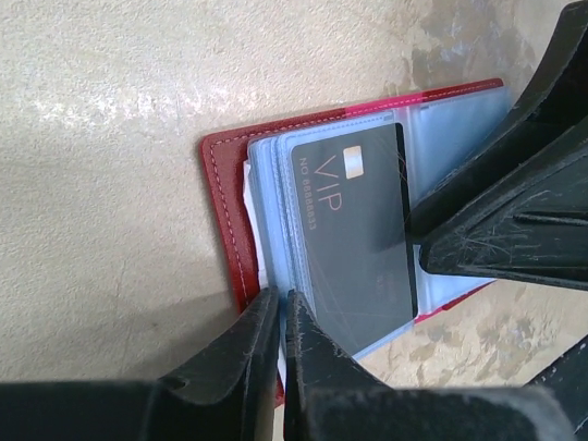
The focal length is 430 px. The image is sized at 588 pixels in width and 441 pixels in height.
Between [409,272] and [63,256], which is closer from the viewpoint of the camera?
[63,256]

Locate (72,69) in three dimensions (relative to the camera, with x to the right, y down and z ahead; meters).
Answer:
(-0.059, -0.040, 0.115)

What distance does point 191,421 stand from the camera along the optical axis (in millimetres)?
40

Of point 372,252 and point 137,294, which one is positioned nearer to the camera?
point 137,294

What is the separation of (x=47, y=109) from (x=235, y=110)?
0.177ft

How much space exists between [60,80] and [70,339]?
72 millimetres

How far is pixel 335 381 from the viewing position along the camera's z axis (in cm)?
7.4

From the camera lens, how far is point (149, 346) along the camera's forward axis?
134mm

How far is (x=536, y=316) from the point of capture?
0.883 ft

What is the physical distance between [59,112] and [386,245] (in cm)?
12.0

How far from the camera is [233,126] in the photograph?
14.1 centimetres

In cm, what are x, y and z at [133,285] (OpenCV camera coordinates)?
(-4.9, 2.0, 12.9)

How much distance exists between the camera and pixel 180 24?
0.420 ft

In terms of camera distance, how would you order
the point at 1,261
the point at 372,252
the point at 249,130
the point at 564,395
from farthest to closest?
the point at 564,395 → the point at 372,252 → the point at 249,130 → the point at 1,261

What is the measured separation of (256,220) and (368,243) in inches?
1.84

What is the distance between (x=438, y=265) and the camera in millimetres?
150

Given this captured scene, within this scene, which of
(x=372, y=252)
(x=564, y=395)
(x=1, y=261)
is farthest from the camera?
(x=564, y=395)

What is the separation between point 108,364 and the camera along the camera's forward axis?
0.420 ft

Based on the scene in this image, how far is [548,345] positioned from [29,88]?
32.2 centimetres

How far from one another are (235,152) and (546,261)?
0.116 m

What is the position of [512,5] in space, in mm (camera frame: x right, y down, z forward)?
(113, -111, 216)

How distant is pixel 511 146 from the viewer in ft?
0.559

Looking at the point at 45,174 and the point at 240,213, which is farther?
the point at 240,213
